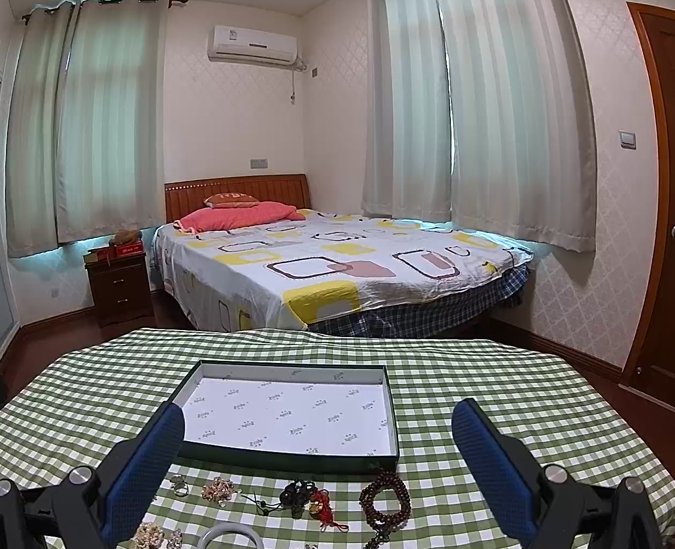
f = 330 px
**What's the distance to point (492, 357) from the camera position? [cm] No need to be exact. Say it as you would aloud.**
sixty-three centimetres

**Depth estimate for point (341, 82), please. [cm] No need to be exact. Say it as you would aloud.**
two hundred sixty centimetres

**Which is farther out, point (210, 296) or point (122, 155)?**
point (122, 155)

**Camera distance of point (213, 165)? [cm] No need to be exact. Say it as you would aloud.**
two hundred sixty-seven centimetres

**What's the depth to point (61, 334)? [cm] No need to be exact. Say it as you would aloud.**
one hundred seventy-eight centimetres

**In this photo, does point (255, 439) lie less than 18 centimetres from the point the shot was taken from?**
no

